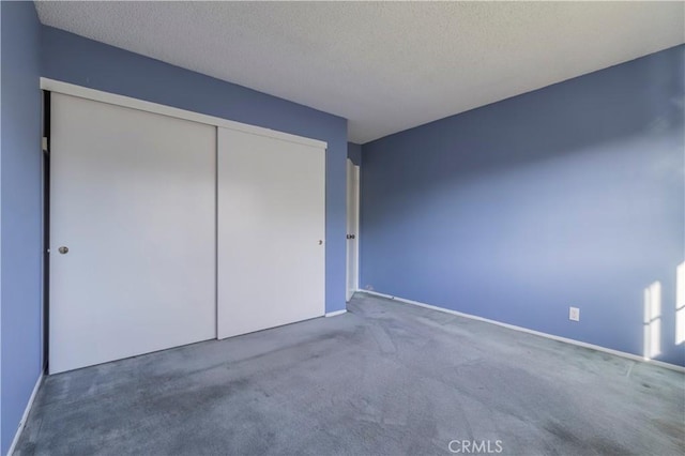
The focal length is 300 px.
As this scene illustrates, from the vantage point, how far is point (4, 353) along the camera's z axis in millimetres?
1342

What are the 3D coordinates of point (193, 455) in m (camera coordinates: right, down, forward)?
(-0.72, 1.09, 1.43)

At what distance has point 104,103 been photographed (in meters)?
2.34

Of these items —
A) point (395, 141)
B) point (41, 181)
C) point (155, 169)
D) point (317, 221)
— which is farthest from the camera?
point (395, 141)

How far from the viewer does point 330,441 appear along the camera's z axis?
1.53 m

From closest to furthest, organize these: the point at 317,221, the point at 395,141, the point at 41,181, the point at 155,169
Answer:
the point at 41,181, the point at 155,169, the point at 317,221, the point at 395,141

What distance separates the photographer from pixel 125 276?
2.42m

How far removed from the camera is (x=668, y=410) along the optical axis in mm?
1802

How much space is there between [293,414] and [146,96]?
2701 millimetres

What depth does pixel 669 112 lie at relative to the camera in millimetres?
2361

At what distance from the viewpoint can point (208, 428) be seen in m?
1.62

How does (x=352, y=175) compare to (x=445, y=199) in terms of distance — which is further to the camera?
(x=352, y=175)

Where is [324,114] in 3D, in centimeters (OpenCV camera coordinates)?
(-22, -142, 370)

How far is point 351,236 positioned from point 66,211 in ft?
11.8

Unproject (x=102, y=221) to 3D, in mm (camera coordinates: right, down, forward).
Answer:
(-1879, -54, 2330)

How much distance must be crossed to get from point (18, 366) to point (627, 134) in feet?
14.8

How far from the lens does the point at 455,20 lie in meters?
2.05

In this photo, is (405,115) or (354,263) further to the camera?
(354,263)

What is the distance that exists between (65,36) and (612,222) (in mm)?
4645

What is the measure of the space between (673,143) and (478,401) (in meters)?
2.52

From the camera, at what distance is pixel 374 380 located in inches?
84.3

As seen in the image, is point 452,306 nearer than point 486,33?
No

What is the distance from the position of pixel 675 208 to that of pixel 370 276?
11.6ft
